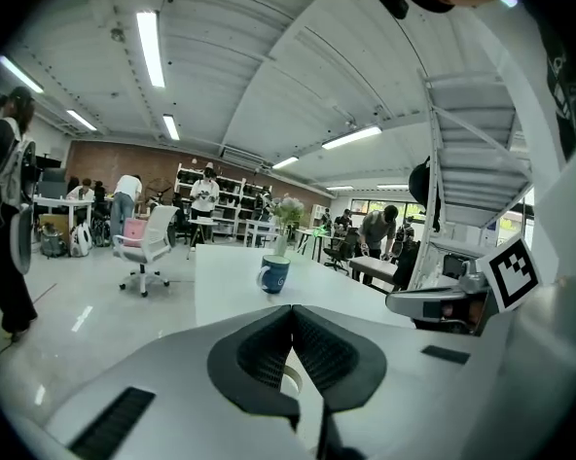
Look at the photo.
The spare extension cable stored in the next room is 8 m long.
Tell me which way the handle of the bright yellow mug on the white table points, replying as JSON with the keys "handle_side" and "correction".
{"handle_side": "left", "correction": "The mug on the white table is blue, not bright yellow."}

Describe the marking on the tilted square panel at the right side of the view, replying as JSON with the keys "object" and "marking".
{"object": "tilted square panel", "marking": "black and white blocky square pattern, like a fiducial marker"}

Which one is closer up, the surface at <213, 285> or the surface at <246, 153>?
the surface at <213, 285>

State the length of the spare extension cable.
The spare extension cable is 8 m long.

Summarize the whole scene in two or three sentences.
A wide-angle view shows a busy indoor workspace with a pale ceiling, bright strip lights and a brick-coloured back wall. A white table with a mug and a vase of flowers stands just beyond the dark gripper fingers. Several people are standing or working around the room among desks, chairs and shelves.

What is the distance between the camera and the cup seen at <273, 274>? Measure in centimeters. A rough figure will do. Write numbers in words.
forty-six centimetres

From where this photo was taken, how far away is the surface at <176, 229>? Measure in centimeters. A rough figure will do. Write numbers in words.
three hundred sixty-nine centimetres

